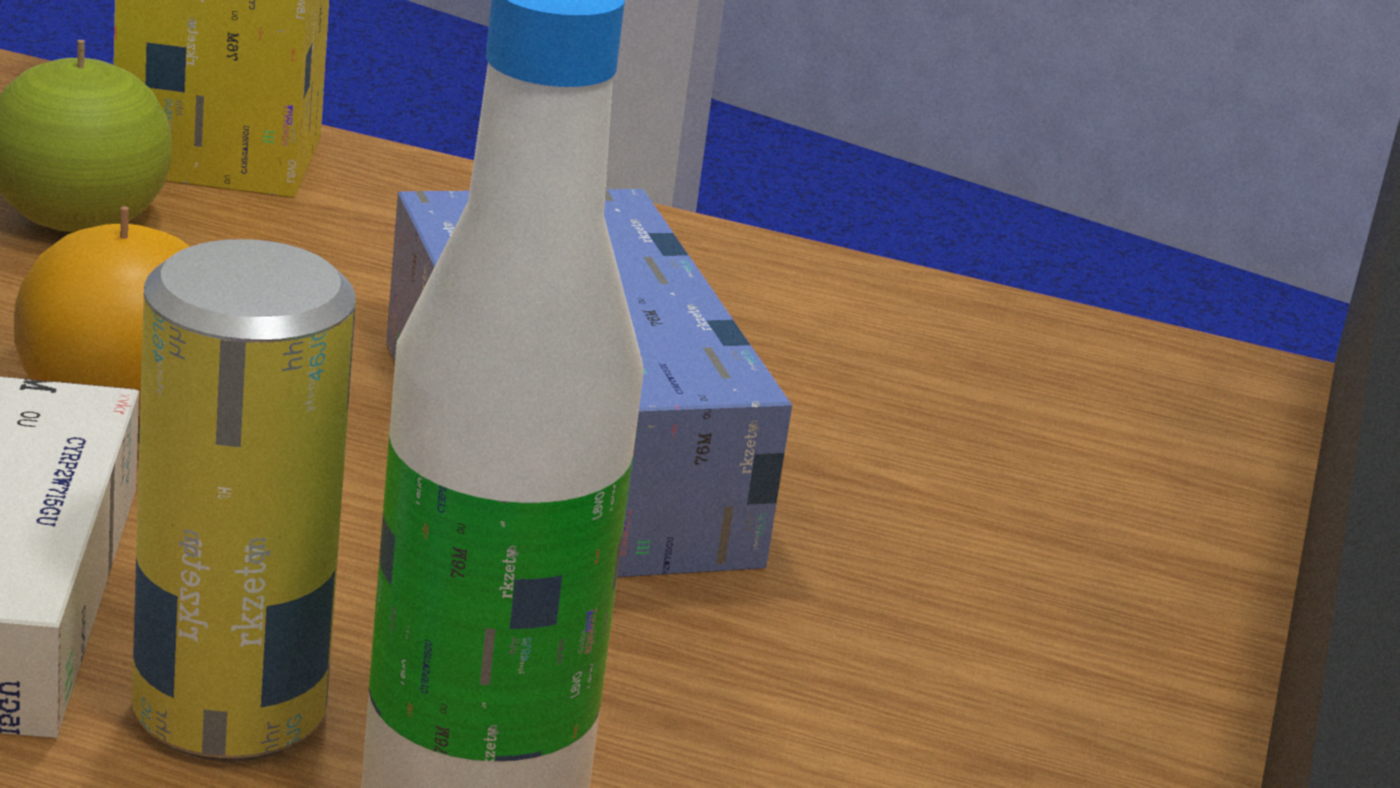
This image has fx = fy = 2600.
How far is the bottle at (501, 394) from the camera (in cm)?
62.4
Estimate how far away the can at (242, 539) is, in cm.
69.5
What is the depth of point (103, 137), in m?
0.940
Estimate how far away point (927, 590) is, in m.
0.824
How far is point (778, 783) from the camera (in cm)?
72.2
